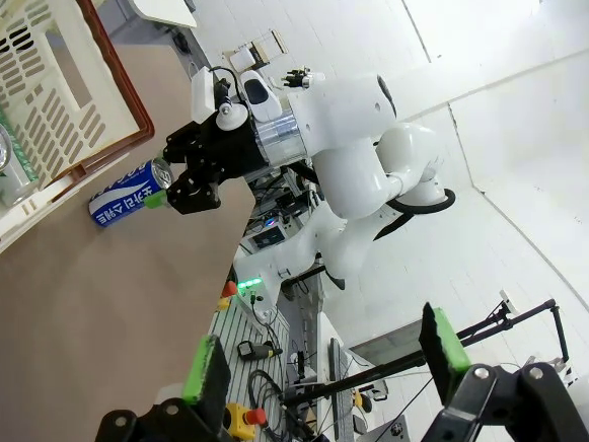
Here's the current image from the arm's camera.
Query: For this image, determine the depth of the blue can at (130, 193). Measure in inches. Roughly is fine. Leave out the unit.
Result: 19
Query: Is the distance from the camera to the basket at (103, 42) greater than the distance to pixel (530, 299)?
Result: No.
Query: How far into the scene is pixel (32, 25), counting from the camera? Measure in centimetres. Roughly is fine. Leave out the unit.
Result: 29
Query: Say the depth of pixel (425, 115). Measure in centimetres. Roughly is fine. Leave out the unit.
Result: 424
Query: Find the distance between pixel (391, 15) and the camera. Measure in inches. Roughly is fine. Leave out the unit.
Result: 146
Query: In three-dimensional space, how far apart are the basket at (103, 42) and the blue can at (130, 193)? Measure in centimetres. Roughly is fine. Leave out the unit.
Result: 22
